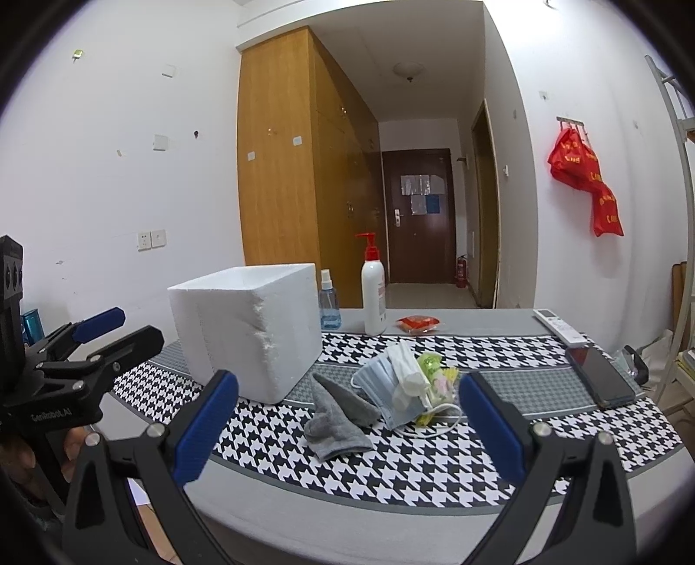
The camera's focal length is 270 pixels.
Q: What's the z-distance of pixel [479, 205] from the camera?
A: Close to 98.4 inches.
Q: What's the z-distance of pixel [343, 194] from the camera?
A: Close to 81.0 inches.
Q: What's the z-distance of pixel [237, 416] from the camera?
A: Close to 12.0 inches.
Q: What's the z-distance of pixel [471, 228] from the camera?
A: Close to 124.6 inches.
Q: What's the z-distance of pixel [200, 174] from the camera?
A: Close to 51.5 inches.
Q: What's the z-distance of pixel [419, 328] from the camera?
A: Close to 19.9 inches.
